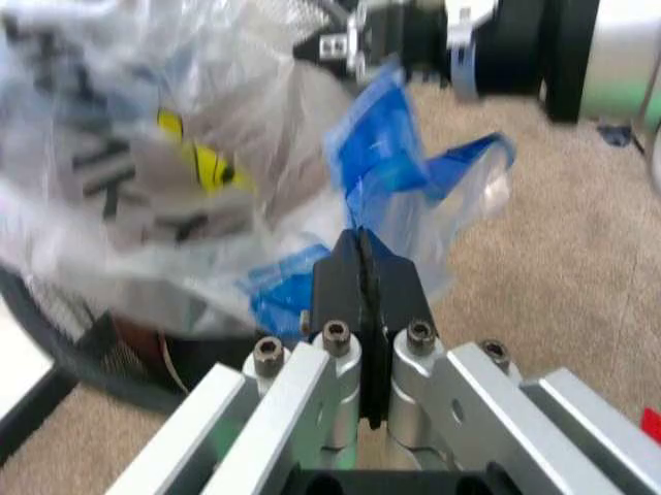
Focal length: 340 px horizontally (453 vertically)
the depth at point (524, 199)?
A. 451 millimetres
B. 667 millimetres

B.

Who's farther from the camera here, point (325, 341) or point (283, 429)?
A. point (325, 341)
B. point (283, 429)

A.

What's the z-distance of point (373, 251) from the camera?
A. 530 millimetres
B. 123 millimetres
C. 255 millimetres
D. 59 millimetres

B.

